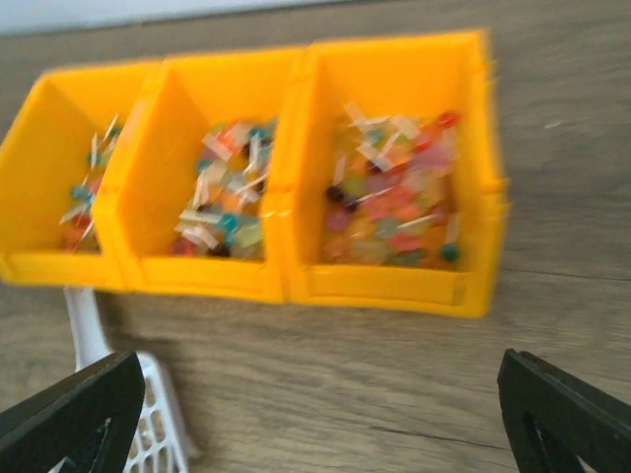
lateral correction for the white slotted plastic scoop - left 10.7 cm
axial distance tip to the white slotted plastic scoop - 10.1 cm
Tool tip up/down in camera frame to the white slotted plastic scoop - down
